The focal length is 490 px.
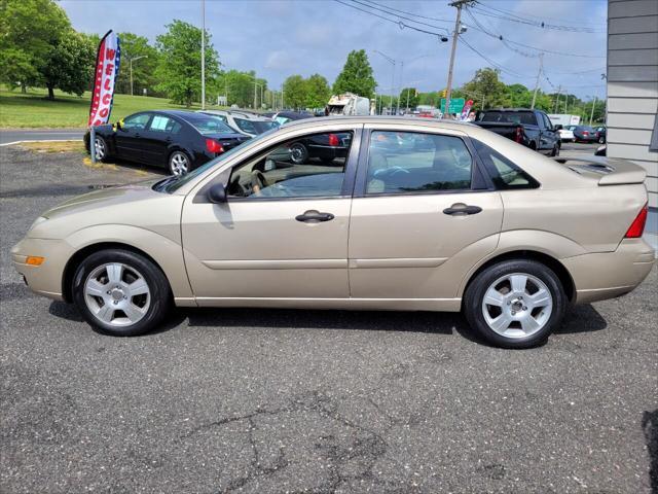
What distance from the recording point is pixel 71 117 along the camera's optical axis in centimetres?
3744

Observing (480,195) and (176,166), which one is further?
(176,166)

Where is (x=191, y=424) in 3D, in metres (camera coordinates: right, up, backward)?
(-0.76, -0.98, -2.71)

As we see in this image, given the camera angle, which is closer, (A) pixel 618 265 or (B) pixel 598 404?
(B) pixel 598 404

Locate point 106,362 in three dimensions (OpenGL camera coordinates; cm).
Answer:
(-153, -80, -337)

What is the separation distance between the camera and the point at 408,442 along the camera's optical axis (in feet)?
8.54

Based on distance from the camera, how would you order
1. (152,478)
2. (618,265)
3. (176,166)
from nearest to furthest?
(152,478) → (618,265) → (176,166)

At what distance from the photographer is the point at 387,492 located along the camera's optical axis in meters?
2.25

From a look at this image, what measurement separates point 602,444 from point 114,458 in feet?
8.33

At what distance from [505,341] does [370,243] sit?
4.12ft

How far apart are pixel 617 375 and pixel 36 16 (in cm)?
5919

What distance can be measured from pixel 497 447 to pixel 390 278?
1352 millimetres

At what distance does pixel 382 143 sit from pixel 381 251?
0.80 meters

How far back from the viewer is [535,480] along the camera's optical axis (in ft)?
7.70

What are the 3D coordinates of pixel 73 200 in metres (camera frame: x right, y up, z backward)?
(-2.14, 0.39, -4.10)

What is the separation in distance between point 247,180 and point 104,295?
54.3 inches

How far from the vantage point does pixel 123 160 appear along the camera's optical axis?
12.7 m

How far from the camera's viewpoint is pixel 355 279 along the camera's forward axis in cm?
356

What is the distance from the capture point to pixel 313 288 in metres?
3.61

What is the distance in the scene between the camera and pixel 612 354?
3631 millimetres

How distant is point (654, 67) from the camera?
7.02 metres

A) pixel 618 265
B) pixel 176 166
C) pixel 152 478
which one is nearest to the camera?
pixel 152 478

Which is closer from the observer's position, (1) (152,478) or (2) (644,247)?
(1) (152,478)
